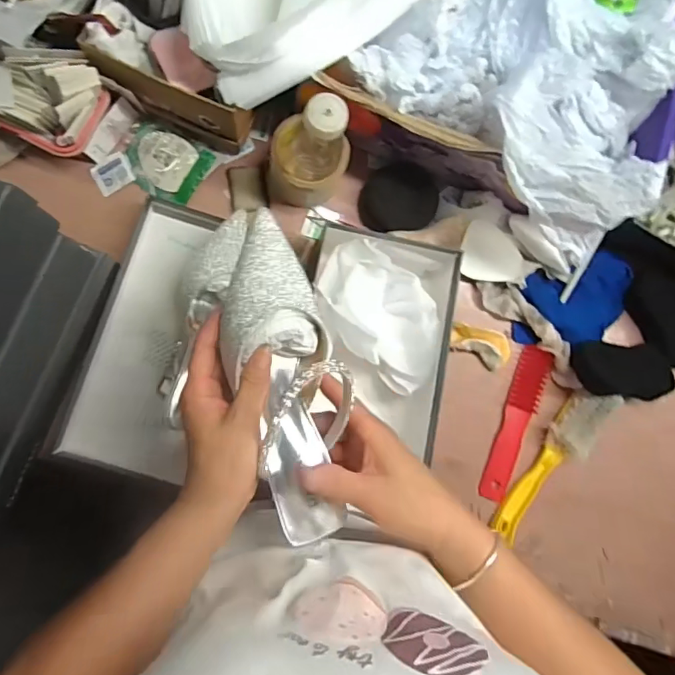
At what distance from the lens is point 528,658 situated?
366 millimetres

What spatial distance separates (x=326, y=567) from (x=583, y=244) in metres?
0.405

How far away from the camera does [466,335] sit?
0.636m

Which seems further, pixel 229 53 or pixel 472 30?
pixel 472 30

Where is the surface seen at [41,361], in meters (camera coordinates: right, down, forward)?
(-0.283, 0.020, 0.475)

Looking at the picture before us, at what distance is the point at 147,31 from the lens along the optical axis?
505 mm

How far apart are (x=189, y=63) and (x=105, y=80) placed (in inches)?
3.79

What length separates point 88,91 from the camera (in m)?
0.507

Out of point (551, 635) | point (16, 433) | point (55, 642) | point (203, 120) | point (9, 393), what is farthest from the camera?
point (203, 120)

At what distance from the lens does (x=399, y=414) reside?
24.75 inches

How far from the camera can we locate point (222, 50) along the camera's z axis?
1.470 ft

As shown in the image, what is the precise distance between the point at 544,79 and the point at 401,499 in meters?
0.415

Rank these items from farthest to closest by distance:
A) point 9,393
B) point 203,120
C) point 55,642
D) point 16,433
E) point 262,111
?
point 262,111 → point 203,120 → point 16,433 → point 9,393 → point 55,642

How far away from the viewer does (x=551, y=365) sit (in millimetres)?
651

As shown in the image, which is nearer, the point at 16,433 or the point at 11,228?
the point at 11,228

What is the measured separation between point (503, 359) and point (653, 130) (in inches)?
11.98

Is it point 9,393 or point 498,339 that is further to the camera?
point 498,339

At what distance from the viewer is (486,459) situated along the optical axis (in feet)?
2.141

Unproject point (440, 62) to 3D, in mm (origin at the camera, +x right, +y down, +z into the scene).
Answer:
(106, -287, 501)

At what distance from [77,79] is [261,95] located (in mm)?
204

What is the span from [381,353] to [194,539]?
0.928ft

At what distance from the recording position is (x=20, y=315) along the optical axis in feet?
1.327

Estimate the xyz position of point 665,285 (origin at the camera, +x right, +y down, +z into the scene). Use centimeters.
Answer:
(40.4, -7.1, 65.2)
